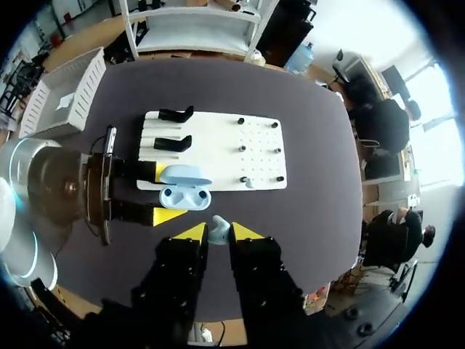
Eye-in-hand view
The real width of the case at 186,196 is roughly 0.04 metres.
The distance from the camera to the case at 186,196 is 0.14 metres.
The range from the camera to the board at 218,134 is 0.30 metres.
